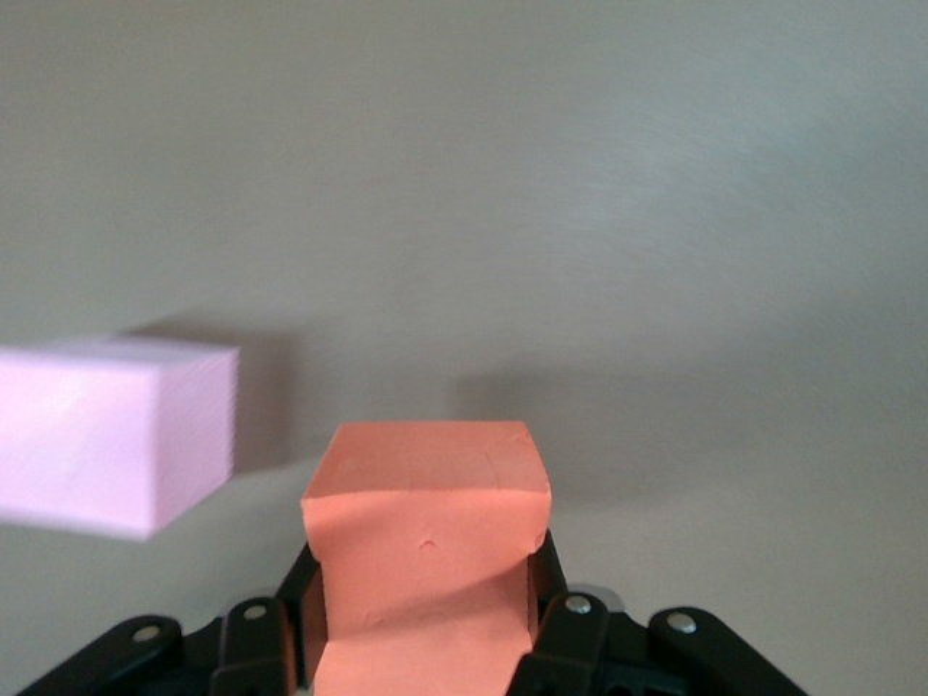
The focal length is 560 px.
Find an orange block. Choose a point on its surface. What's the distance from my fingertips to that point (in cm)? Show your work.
Where the fingertips would meet: pixel (430, 554), depth ≈ 16.4 cm
Orange block: pixel (427, 514), depth ≈ 13.2 cm
Ahead = object depth - fingertip depth = 13.2 - 16.4 = -3.2 cm
Right of the fingertips ≈ 0.1 cm
Down from the fingertips ≈ -2.1 cm
Straight-line distance = sqrt(ahead^2 + right^2 + down^2) = sqrt((-3.2)^2 + 0.1^2 + (-2.1)^2) = 3.8 cm
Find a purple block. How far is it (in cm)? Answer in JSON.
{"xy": [118, 427], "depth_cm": 19.4}
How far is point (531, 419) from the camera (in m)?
0.245
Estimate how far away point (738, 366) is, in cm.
23.7
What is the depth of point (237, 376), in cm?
25.3
